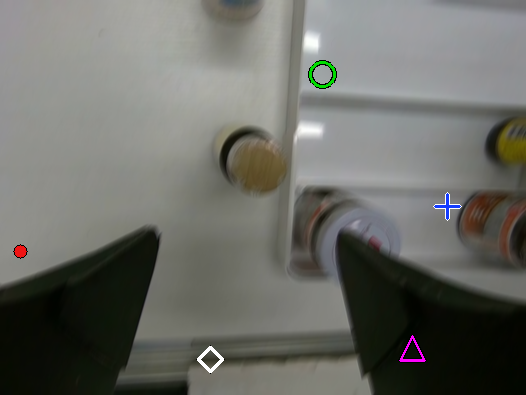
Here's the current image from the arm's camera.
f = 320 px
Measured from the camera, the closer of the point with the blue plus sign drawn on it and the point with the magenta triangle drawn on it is the point with the magenta triangle drawn on it.
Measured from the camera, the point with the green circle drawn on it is 30 centimetres away.
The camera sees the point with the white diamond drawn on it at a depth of 35 centimetres.
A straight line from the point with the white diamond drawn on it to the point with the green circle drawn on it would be 31 centimetres long.
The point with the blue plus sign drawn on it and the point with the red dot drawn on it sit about 43 centimetres from each other.
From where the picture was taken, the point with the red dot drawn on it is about 30 centimetres away.
